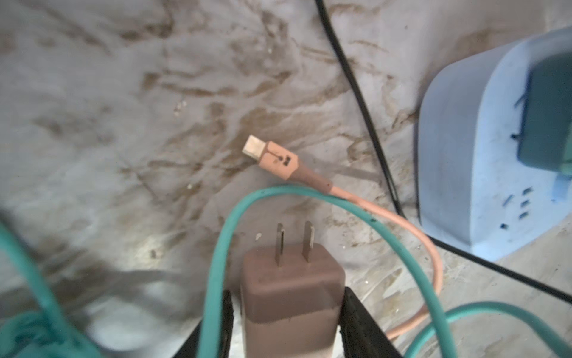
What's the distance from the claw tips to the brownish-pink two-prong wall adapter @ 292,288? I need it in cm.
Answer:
2.3 cm in a straight line.
